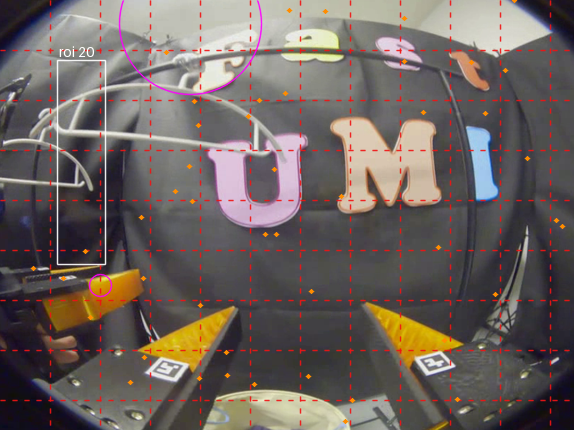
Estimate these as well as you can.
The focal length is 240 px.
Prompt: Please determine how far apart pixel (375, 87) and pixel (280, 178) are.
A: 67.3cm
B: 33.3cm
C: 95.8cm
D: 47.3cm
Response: D

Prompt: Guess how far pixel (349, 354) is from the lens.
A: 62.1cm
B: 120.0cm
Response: A

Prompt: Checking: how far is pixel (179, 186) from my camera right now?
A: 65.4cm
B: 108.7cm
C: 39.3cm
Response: A

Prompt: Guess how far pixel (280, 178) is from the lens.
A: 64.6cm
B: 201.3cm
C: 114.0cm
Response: A

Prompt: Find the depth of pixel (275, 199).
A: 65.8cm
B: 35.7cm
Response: A

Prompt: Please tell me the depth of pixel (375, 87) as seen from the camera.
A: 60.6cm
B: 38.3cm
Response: A

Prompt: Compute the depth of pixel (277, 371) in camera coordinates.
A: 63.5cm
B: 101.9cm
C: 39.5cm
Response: A

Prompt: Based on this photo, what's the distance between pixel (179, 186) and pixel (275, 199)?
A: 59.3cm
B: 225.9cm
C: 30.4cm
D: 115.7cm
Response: C

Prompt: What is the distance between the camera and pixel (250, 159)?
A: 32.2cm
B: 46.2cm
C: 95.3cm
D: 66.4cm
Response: D

